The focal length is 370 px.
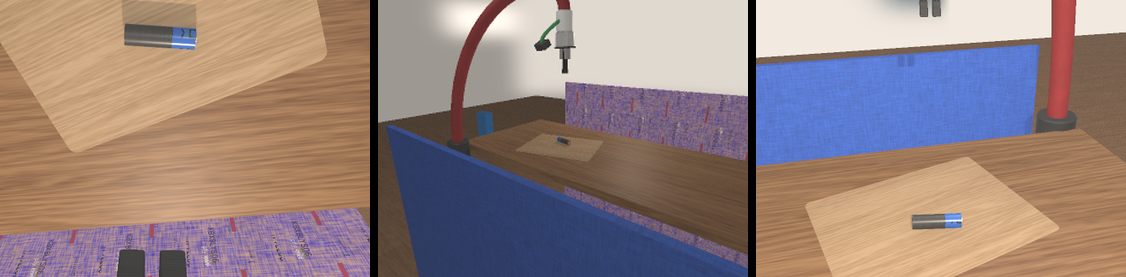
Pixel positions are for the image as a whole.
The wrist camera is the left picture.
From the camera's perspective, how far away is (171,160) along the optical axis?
18.15 inches

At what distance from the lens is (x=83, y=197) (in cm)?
48.3

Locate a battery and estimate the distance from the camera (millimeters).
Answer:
(159, 37), 364 millimeters

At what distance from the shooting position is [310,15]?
1.257ft

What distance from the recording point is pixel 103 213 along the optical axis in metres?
0.499

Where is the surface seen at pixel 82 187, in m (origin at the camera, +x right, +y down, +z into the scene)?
(-0.133, 0.063, 0.475)

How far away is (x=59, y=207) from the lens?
49.0 cm

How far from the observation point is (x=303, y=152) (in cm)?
46.4

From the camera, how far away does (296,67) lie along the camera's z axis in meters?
0.409

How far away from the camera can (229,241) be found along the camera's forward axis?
2.672ft

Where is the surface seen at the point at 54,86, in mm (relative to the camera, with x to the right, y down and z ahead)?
(-144, -57, 405)
